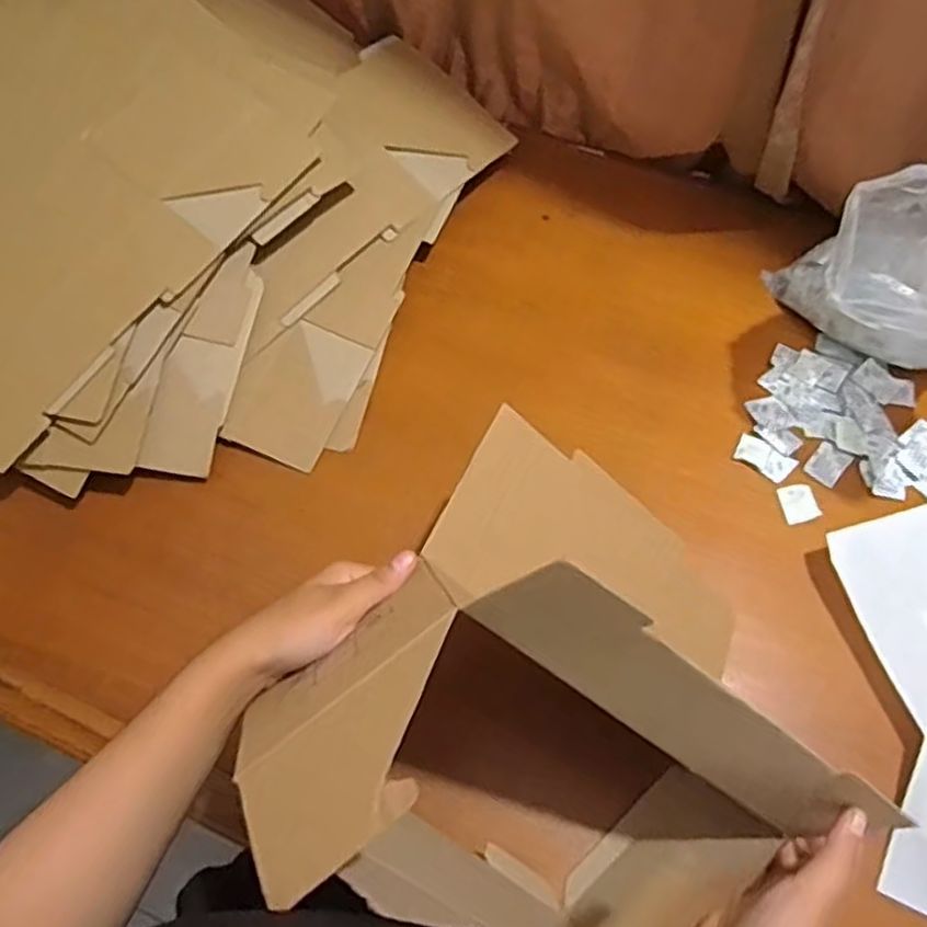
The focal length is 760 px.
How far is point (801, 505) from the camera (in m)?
0.665
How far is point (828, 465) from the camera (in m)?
0.684
